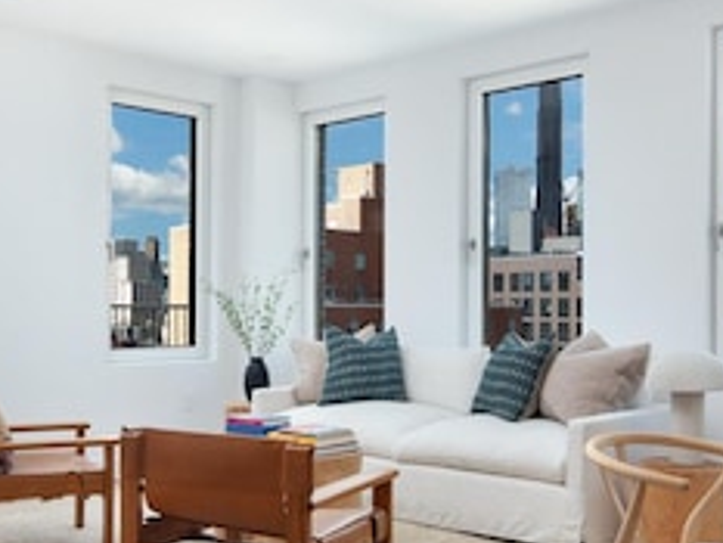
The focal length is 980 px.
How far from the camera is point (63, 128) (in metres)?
5.62

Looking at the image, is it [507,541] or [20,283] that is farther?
[20,283]

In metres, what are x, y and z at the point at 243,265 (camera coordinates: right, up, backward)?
(-0.80, 0.03, -6.54)

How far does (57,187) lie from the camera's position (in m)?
5.57

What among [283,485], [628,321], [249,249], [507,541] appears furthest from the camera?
[249,249]

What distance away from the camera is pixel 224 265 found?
21.4 ft

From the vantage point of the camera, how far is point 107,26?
5414 millimetres

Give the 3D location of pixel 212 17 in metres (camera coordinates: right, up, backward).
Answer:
(-0.80, 1.35, -5.26)

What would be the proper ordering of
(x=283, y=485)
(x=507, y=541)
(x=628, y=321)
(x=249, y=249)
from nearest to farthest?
1. (x=283, y=485)
2. (x=507, y=541)
3. (x=628, y=321)
4. (x=249, y=249)

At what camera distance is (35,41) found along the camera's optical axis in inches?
217

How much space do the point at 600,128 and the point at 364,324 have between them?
207cm

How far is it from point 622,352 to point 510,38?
6.64ft

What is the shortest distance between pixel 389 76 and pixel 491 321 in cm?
170

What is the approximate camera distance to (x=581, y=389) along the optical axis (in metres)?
4.52

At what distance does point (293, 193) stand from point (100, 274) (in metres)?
1.61

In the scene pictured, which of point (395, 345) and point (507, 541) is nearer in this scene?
point (507, 541)

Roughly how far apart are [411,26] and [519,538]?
2844 millimetres

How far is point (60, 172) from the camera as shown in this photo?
18.3 feet

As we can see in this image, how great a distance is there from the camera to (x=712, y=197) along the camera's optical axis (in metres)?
4.83

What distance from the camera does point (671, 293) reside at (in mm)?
4902

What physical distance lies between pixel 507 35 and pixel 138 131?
2.34 meters

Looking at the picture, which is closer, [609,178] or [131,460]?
[131,460]

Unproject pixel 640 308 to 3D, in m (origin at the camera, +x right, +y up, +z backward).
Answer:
(1.40, -0.20, -5.01)
